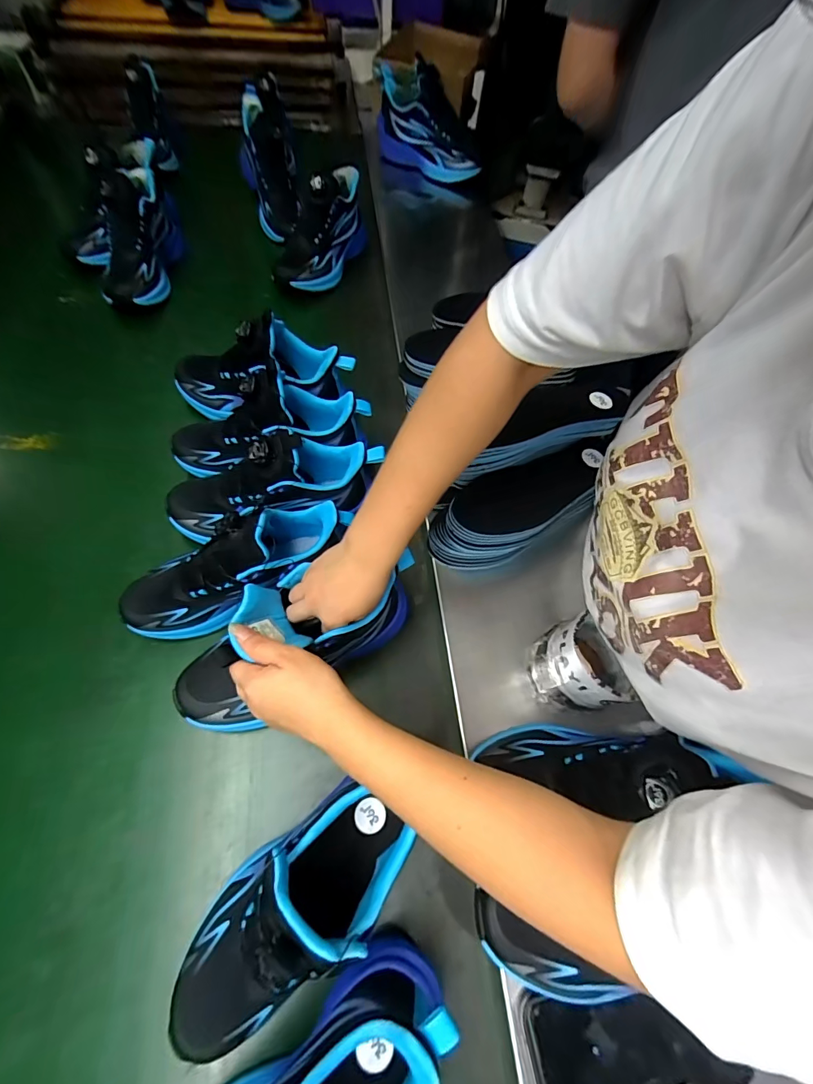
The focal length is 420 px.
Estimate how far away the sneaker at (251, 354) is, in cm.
55.0
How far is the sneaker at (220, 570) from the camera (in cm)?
43.3
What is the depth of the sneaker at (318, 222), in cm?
71.3
